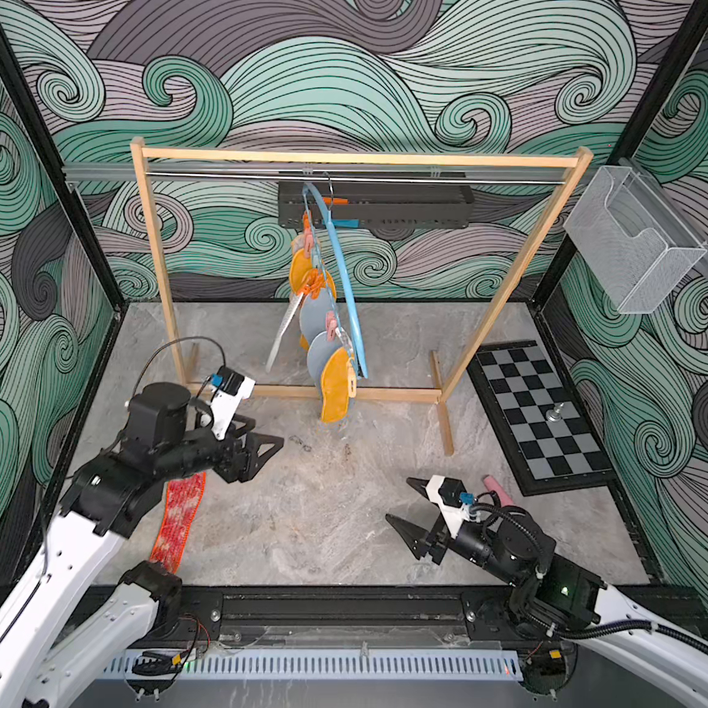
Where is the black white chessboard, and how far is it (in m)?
(544, 438), 0.925 m
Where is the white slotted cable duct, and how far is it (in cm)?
(198, 664), 71.1 cm
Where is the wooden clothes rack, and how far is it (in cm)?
(440, 392), 99.1 cm
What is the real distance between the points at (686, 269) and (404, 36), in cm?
63.3
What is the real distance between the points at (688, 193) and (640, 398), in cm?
40.1
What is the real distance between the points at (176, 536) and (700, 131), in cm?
118.1
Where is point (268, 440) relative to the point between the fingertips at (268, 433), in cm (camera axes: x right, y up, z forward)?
0.6, 0.1, -5.5
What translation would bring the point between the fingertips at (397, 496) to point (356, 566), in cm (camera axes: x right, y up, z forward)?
-6.3, -14.9, 6.0
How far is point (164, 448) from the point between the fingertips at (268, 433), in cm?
18.0
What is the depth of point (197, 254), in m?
1.161
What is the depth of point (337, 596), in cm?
77.7
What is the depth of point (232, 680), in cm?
70.1
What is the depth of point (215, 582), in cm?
78.6
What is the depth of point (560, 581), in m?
0.607
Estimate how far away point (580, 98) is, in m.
0.868
